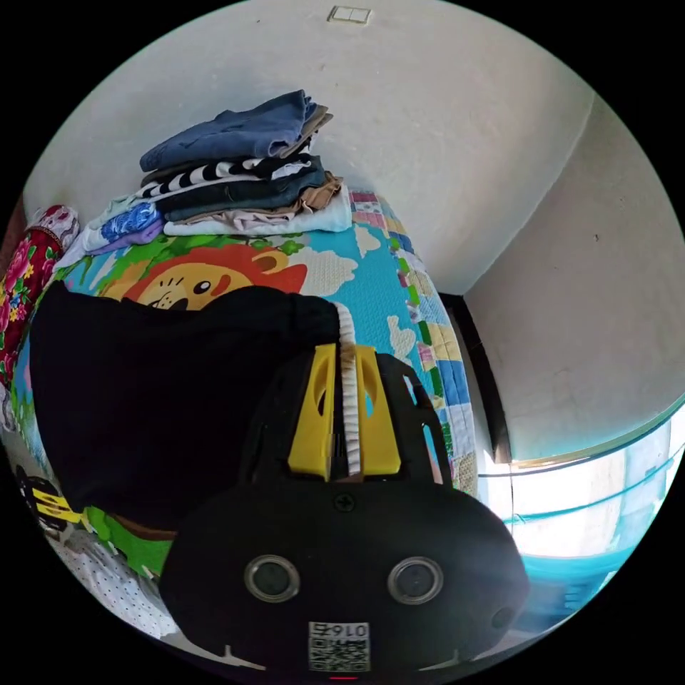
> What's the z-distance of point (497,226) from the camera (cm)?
91.5 cm
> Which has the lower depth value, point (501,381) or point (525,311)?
point (525,311)
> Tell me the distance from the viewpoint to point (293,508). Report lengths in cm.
4.3 cm
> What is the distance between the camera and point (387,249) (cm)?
50.1 cm
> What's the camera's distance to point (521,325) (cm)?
102.9 cm
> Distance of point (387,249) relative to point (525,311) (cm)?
116.7 cm
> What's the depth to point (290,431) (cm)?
6.9 cm
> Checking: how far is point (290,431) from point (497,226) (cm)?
152.7 cm
